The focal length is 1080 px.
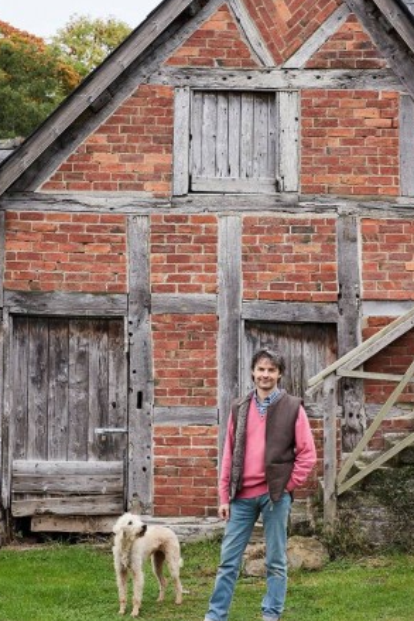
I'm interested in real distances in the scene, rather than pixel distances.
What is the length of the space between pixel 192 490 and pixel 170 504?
28cm

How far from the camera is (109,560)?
10511mm

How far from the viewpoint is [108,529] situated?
11512mm

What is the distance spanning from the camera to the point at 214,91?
1166cm

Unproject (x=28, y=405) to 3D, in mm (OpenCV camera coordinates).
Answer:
(-1898, 1009, 11622)

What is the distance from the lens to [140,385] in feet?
37.6

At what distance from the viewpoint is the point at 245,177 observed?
1159 centimetres

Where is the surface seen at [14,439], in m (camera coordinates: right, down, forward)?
(-2.04, 1.37, 11.59)

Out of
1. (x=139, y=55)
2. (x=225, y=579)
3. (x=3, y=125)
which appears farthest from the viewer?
(x=3, y=125)

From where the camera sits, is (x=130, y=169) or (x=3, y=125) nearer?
(x=130, y=169)

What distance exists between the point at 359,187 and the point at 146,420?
3.36 metres

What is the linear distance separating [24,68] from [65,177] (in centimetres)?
1796

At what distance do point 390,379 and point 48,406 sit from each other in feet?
12.0

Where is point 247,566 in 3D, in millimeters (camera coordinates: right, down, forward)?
(360, 2239, 9511)

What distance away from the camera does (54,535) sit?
1169 centimetres

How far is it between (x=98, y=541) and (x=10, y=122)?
17.5 metres

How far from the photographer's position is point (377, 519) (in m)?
10.2

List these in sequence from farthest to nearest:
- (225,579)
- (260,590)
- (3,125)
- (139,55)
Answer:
(3,125) → (139,55) → (260,590) → (225,579)

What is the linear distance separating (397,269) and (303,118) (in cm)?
191

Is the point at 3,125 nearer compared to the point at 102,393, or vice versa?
the point at 102,393

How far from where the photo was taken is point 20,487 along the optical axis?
11.6 meters

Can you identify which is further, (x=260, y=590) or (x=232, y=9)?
(x=232, y=9)

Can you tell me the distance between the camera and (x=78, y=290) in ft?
37.8
